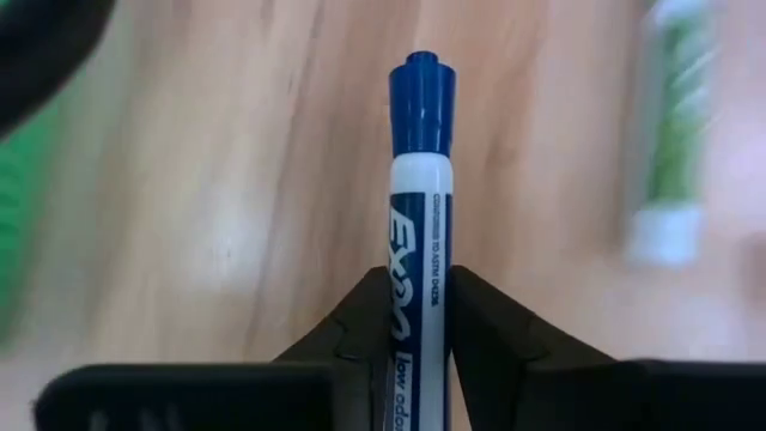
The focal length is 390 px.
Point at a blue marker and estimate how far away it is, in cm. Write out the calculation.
Location: (421, 82)
Edge pixels: (390, 241), (450, 241)
Size in pixels = 450 - 390 = 60 px
True size ≈ 1.4 cm
Depth = focal length · true size / size in pixels = 390 · 1.4 / 60 = 9.1 cm
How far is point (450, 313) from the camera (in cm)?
9.3
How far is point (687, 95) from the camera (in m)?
0.123
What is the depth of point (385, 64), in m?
0.129
